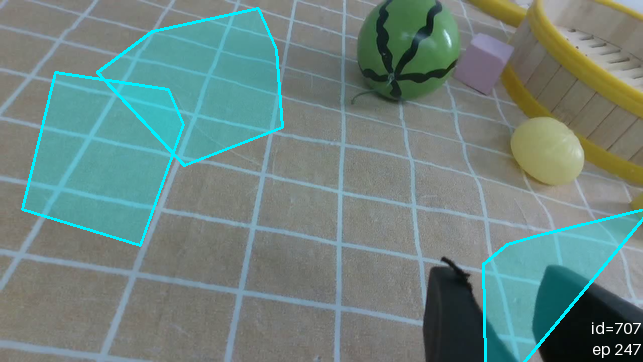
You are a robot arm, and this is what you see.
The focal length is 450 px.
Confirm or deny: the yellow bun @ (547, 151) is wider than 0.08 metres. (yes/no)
no

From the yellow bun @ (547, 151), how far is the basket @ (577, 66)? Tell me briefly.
Roughly 0.088 metres in a straight line.

